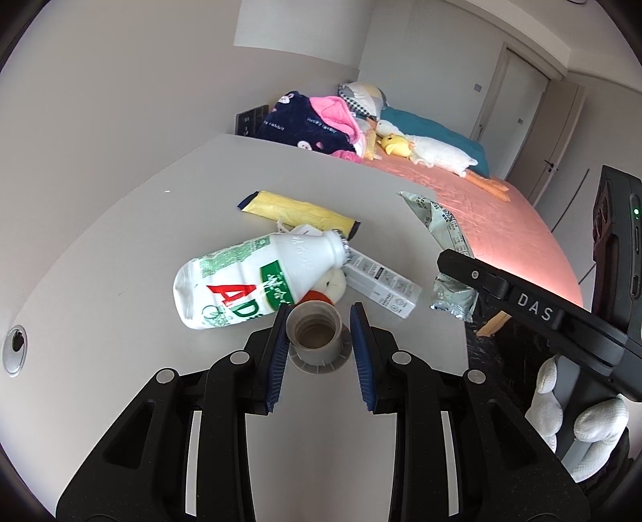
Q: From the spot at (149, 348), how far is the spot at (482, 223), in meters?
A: 1.346 meters or so.
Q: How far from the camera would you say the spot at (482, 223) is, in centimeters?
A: Looks like 106.7 centimeters.
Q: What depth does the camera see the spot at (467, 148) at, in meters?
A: 1.601 meters, roughly.
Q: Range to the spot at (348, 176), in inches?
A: 17.0 inches or so.
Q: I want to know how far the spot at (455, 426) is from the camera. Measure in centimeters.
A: I'd say 5.5 centimeters.
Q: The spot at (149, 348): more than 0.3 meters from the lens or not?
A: no
